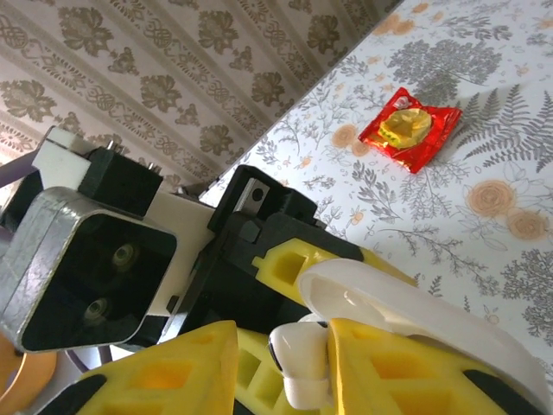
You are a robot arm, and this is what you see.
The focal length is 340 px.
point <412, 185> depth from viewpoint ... 38.7 cm
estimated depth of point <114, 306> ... 10.3 cm
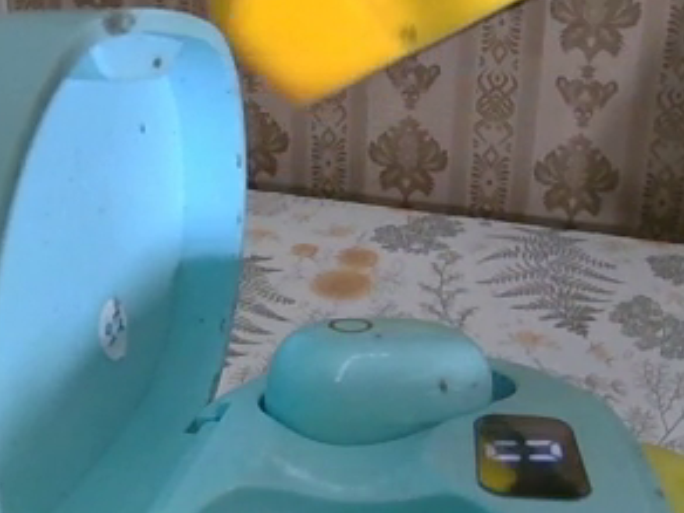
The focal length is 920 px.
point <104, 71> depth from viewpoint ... 6.6 cm
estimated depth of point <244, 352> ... 54.2 cm
